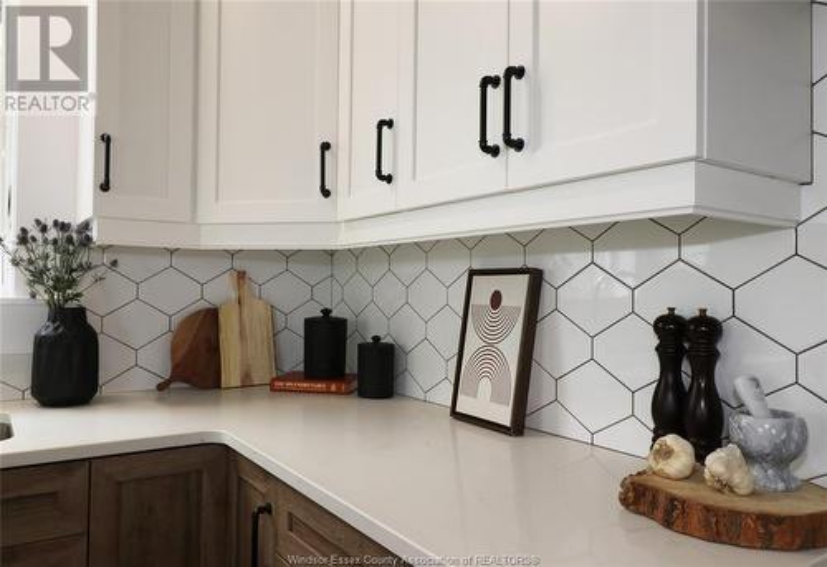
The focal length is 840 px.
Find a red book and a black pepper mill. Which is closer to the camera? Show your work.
Red book: pixel (313, 384), depth ≈ 200.9 cm
Black pepper mill: pixel (703, 385), depth ≈ 133.1 cm
Depths: 133.1 < 200.9
Closer: black pepper mill
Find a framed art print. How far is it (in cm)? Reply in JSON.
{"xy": [497, 347], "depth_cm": 164.5}
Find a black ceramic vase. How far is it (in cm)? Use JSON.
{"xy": [65, 359], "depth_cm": 179.4}
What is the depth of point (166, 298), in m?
2.04
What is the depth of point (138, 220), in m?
1.80
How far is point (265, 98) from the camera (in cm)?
185.7
